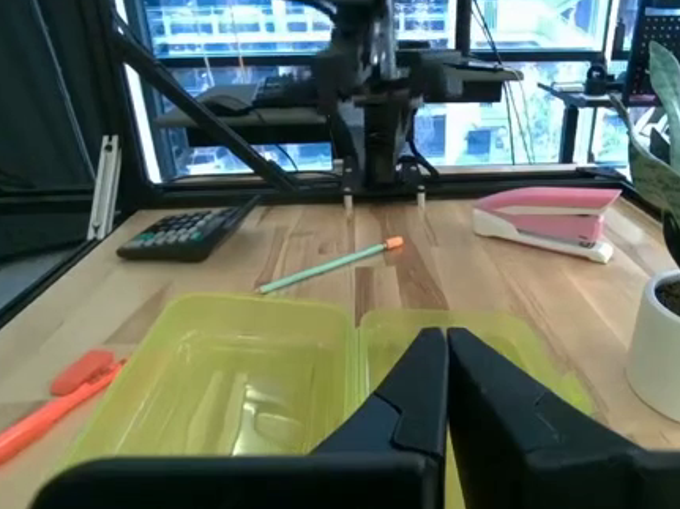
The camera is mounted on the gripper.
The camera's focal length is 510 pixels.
Operator: Which one is closer up, the spot at (18,123) or the spot at (390,118)?
Robot: The spot at (390,118)
Operator: Camera-to-spot at (475,265) range?
Robot: About 54.8 centimeters
Operator: What's the range from the camera to the spot at (399,177)?
Robot: About 75.5 centimeters
Operator: Looking at this photo, is the spot at (349,388) farther from the camera than the spot at (196,150)? Reply YES or NO.
Robot: NO
Operator: Would you say the spot at (198,342) sits under 110 centimeters away from the camera? Reply YES or NO.
Robot: YES
Operator: Estimate how far the spot at (349,388) lies from the spot at (196,150) in the physical scene.
Robot: About 64.7 centimeters
